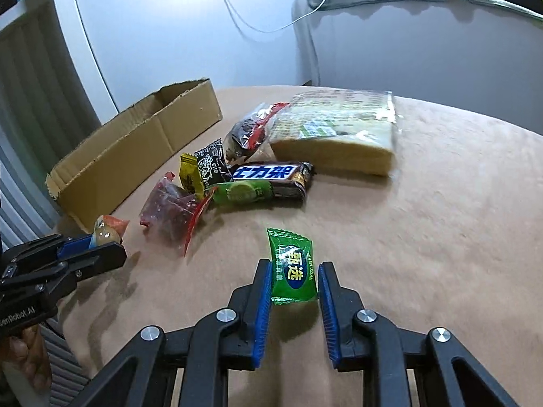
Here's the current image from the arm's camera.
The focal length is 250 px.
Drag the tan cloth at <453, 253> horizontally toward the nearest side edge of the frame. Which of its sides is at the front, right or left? right
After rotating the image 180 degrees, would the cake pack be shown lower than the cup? yes
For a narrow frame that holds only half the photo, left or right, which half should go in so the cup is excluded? right
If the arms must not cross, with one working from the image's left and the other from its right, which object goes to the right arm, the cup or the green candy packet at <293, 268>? the green candy packet
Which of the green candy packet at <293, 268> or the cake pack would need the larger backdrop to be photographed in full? the cake pack
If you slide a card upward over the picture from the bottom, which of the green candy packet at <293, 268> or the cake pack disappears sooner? the green candy packet
